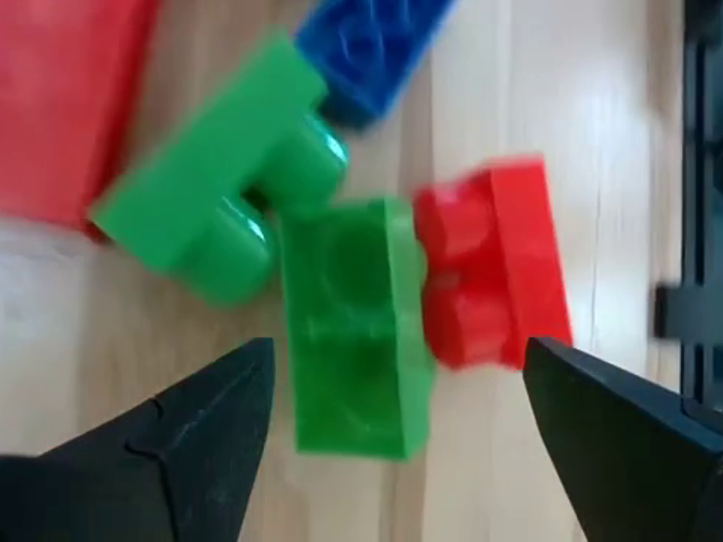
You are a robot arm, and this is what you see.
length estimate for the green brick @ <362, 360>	2.4 in
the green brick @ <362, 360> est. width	1.3 in
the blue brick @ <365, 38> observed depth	5.6 in
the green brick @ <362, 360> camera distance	4.7 in
